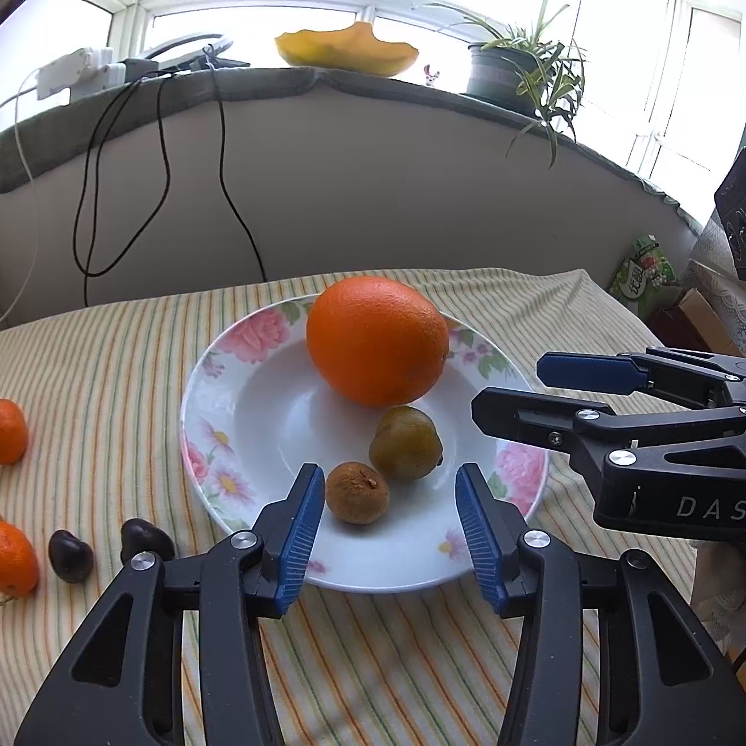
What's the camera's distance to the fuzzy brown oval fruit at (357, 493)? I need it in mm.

I'd say 131 mm.

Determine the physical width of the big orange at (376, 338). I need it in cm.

I'd say 7.1 cm.

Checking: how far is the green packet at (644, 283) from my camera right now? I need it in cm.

The depth is 61.8 cm.

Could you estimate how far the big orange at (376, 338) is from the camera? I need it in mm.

Approximately 156 mm.

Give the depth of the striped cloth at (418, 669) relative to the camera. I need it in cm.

It's roughly 10.3 cm from the lens.

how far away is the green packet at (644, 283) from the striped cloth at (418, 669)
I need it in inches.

Close to 32.6 in.

